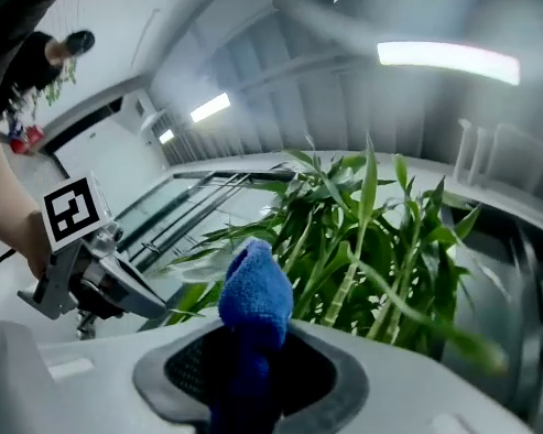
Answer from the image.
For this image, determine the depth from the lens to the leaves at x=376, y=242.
284mm
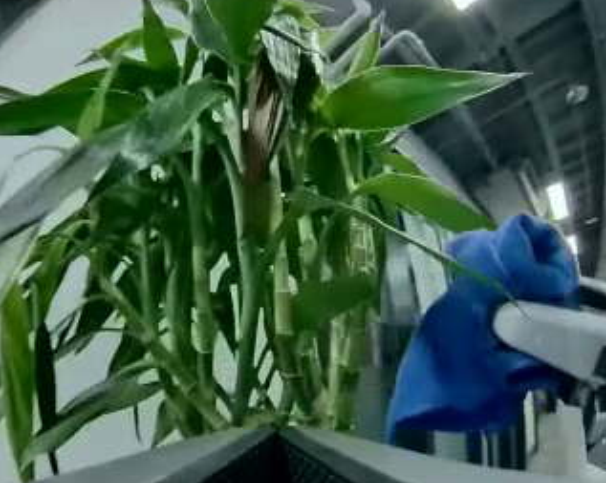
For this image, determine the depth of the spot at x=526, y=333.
133mm
